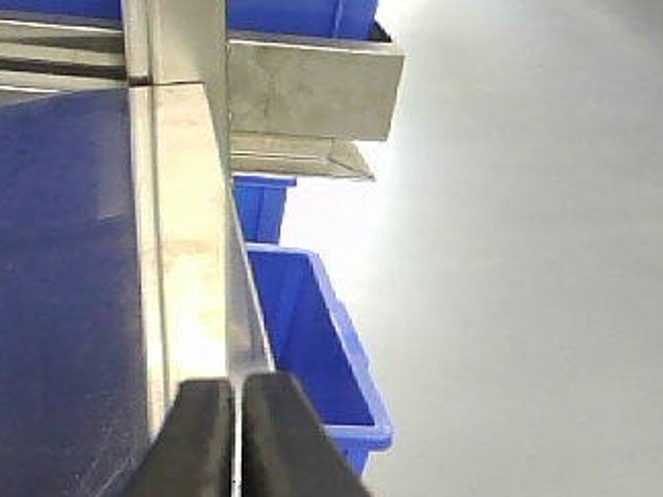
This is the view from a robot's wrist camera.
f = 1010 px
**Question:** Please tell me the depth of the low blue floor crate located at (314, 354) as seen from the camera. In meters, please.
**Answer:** 1.081 m

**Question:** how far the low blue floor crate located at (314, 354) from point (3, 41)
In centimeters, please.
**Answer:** 53.7 cm

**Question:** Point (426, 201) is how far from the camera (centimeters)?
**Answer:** 219.7 cm

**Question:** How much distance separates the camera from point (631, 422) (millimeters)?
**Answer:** 1603 mm

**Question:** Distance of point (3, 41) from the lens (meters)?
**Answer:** 0.648 m

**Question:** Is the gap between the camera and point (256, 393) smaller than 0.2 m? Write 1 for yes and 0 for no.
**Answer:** 1

